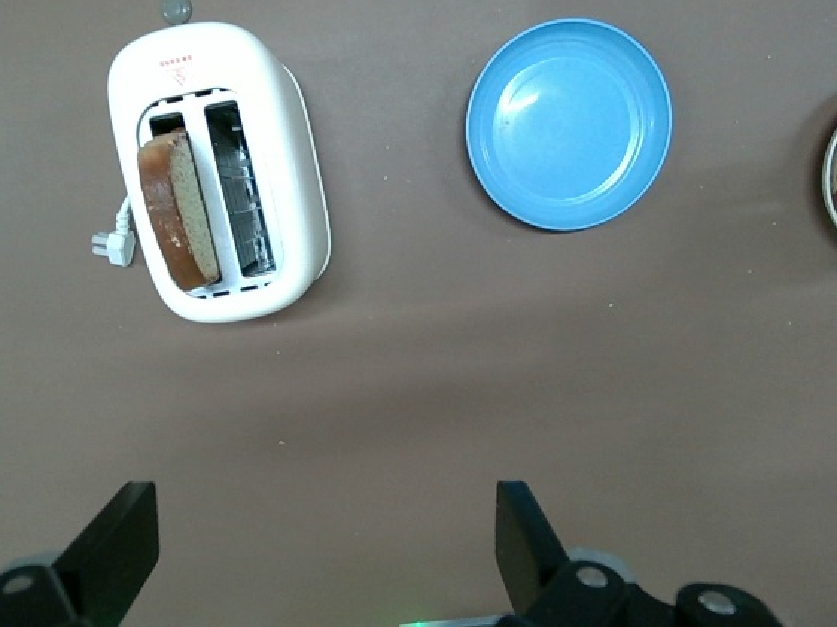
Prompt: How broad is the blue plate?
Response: Approx. 19.7 cm

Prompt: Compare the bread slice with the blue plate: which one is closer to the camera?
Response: The bread slice

